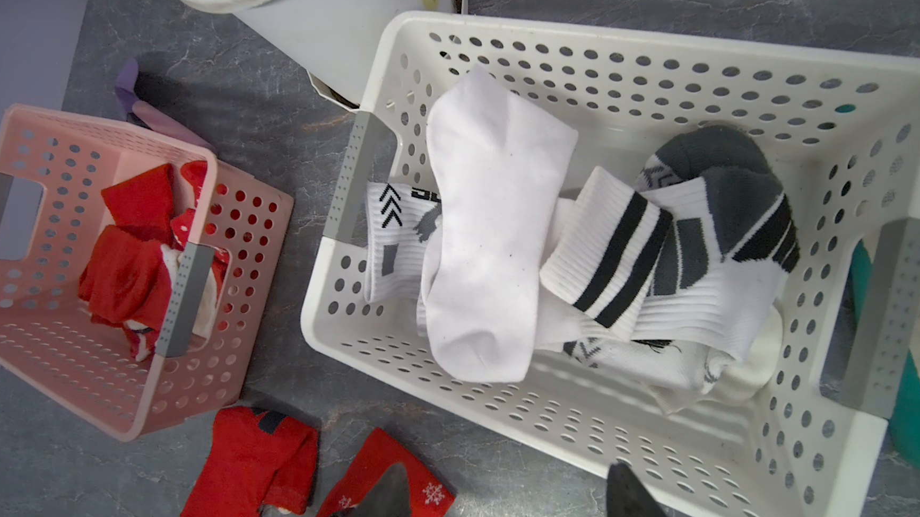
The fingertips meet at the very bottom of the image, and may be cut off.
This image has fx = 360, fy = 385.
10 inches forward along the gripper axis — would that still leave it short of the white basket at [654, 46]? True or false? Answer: false
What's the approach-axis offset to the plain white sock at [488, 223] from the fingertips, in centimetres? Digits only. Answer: 14.3
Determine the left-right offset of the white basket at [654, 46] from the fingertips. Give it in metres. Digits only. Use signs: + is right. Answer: 0.076
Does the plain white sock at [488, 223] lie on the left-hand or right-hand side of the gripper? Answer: left
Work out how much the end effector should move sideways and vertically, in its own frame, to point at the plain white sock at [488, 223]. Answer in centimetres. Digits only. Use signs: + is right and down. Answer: (-1.1, -2.3)
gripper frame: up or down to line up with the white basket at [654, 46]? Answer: up
